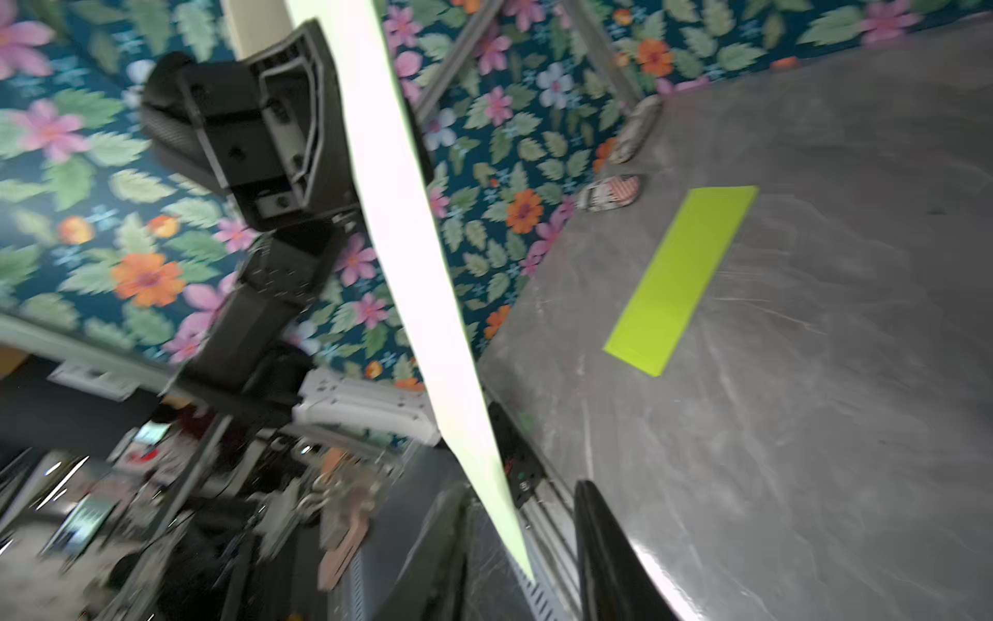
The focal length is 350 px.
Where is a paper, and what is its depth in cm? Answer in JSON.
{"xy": [649, 328], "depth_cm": 52.0}
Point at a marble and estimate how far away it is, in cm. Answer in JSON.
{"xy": [791, 469], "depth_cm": 33.0}
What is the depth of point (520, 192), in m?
0.848
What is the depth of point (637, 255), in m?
0.609
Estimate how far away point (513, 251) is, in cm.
88.0
